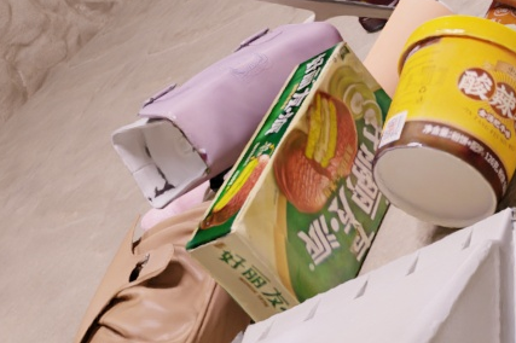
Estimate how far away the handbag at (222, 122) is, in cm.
101.7
